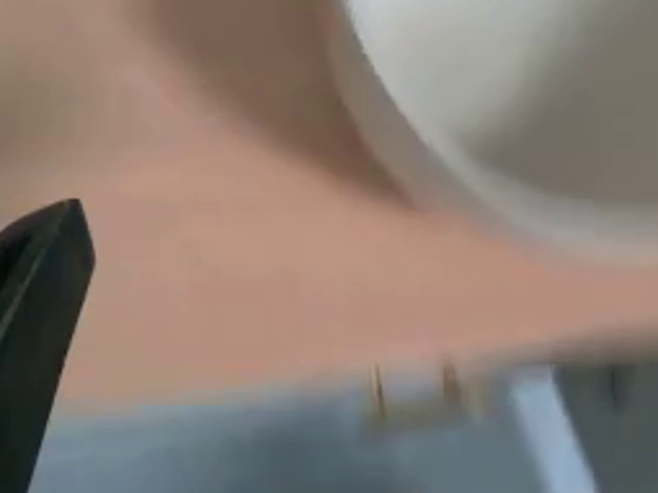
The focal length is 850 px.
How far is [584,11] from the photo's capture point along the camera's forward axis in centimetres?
28.1

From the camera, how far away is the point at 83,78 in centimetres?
24.4

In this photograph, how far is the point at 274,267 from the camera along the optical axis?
0.791 ft

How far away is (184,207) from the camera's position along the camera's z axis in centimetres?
23.9

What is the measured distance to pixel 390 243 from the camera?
0.836 feet

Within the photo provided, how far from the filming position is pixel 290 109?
0.261 m

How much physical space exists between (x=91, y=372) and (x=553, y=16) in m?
0.187

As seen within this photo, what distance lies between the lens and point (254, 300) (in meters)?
0.236

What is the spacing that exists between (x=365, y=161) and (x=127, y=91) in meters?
0.074

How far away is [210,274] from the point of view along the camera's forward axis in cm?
23.4

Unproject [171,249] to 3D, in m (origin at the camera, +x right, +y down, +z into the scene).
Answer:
(-0.043, 0.001, 0.234)

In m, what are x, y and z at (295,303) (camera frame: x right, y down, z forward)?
(-0.009, 0.016, 0.239)

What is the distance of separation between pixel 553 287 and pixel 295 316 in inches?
3.38

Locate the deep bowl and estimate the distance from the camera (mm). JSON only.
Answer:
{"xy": [568, 19], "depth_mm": 282}

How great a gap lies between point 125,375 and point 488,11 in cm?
16.7
